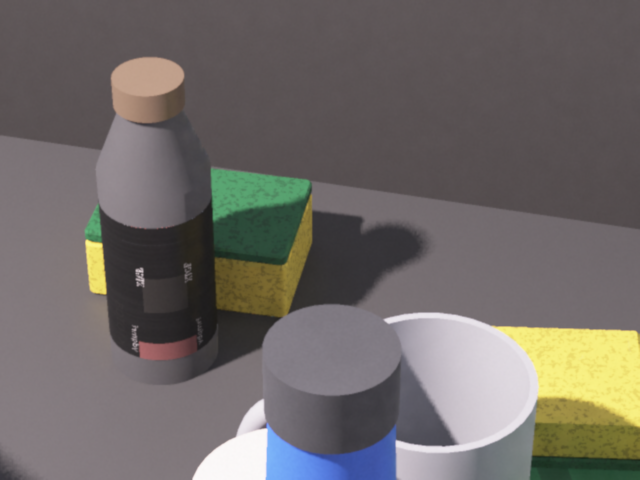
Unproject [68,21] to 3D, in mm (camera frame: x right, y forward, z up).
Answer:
(-168, 1249, 146)

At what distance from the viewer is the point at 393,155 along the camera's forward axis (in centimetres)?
124.9

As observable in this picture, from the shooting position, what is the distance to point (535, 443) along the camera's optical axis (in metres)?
0.790

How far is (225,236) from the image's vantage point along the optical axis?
0.867 meters

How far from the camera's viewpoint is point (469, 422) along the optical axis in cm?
75.2

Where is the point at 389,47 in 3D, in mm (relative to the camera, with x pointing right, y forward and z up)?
(45, 1199, 124)

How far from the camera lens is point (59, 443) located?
812 mm

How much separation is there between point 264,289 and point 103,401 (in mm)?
93

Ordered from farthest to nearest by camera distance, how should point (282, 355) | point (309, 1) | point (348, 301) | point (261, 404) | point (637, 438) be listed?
point (309, 1) → point (348, 301) → point (637, 438) → point (261, 404) → point (282, 355)

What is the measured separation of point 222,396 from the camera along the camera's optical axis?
0.836 m

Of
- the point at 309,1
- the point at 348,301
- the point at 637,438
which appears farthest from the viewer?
the point at 309,1

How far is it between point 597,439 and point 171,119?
0.224m

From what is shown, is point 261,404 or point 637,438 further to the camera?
point 637,438

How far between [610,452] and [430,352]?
107mm

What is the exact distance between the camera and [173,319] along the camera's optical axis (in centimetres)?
82.0

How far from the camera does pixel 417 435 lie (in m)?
0.764

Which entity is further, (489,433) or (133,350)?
(133,350)

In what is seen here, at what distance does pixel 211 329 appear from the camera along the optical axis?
841 mm

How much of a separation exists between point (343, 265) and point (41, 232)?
6.01 inches

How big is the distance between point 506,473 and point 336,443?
0.299 meters

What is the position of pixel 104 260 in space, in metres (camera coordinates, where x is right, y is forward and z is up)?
(-0.095, 0.819, -0.009)

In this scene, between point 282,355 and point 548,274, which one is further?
point 548,274

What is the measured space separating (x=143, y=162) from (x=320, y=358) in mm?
387
